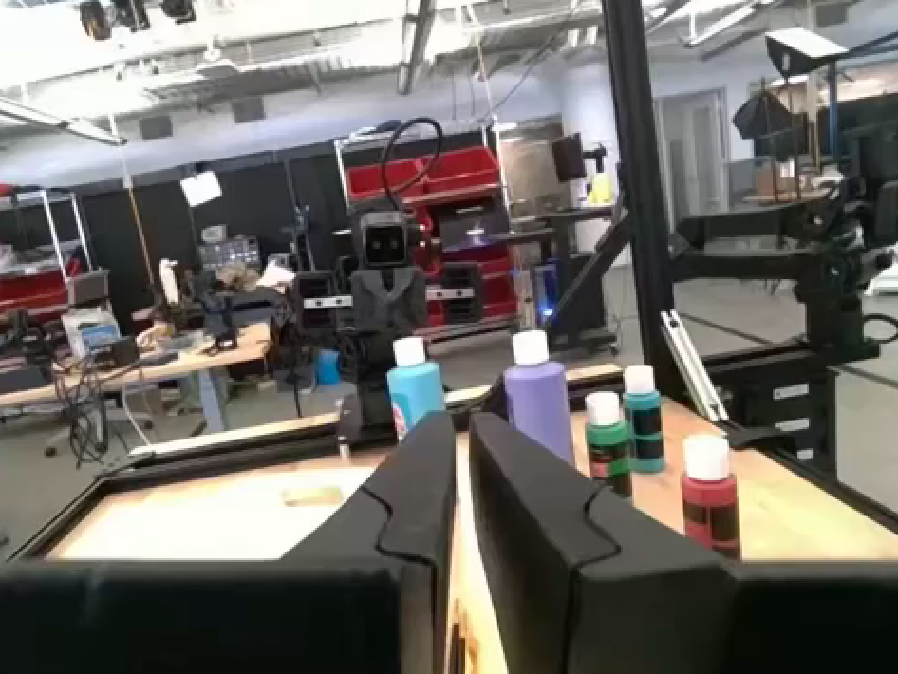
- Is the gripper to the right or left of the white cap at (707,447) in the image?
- left
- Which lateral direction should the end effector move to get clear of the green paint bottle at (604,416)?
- left
